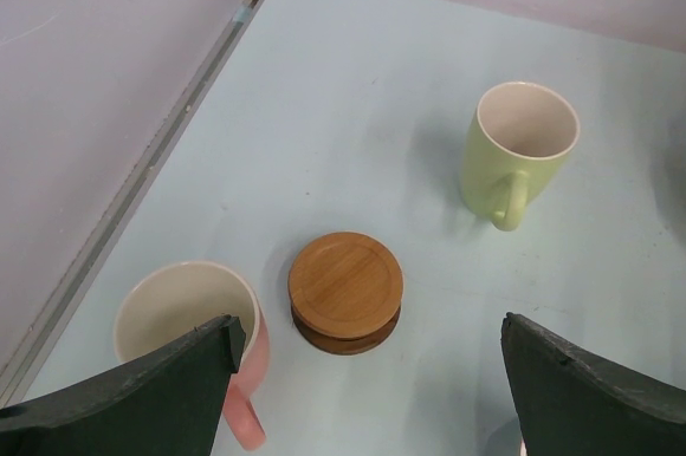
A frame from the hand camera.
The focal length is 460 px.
Q1. Which of the pink mug at (183, 294) or the yellow-green mug at (523, 137) would a right-to-left scan of the image pass over first?
A1. the yellow-green mug

Q2. Would a gripper entering from the right border of the photo reach the pink mug at (183, 294) sooner than one entering from the left border?
A2. no

Q3. If the yellow-green mug at (523, 137) must end up exactly halfway across the photo, which way does it travel, left or right?
A3. left

